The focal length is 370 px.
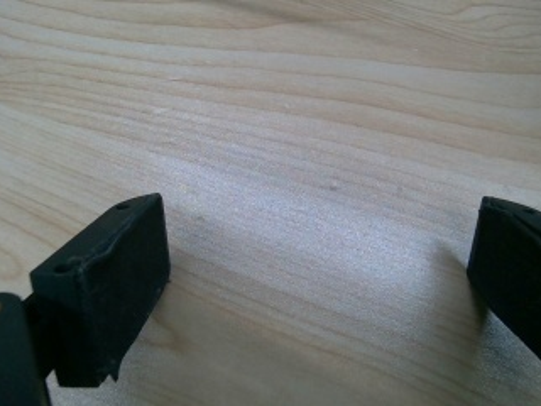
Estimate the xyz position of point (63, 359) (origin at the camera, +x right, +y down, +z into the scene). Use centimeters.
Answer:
(-3.5, 2.6, 6.3)

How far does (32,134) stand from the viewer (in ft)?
0.409

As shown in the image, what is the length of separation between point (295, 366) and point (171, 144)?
0.077 meters

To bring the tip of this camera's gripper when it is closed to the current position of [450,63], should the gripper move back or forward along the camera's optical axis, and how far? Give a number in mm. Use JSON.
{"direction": "forward", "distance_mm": 20}

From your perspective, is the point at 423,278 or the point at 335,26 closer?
the point at 423,278

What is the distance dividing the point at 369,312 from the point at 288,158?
0.052 metres

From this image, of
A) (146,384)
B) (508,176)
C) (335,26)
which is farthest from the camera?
(335,26)

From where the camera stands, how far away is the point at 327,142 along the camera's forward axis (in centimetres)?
11.8

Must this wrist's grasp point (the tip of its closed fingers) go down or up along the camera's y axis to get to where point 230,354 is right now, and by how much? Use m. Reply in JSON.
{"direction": "down", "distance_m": 0.031}

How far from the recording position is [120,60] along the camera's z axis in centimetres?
13.9

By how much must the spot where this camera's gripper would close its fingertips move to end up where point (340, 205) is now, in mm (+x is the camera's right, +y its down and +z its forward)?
(6, -6, -4)

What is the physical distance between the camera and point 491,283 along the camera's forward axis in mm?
80

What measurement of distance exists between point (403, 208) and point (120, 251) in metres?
0.077

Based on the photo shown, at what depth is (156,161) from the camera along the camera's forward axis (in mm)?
118

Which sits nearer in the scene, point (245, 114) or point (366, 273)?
point (366, 273)

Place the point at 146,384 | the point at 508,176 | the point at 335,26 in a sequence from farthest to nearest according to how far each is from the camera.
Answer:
1. the point at 335,26
2. the point at 508,176
3. the point at 146,384

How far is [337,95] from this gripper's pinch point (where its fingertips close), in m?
0.047

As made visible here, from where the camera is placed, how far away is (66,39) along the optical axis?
0.145 m

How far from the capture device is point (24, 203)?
4.44 inches

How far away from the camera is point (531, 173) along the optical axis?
110 millimetres

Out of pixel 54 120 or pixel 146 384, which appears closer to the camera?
pixel 146 384

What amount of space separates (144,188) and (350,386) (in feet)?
0.261

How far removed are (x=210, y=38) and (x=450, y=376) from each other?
0.449 feet

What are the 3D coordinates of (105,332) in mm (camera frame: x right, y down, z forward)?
(-28, 22, 65)

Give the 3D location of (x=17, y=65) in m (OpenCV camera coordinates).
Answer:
(-0.093, -0.051, 0.139)

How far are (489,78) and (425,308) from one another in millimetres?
89

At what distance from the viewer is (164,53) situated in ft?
0.458
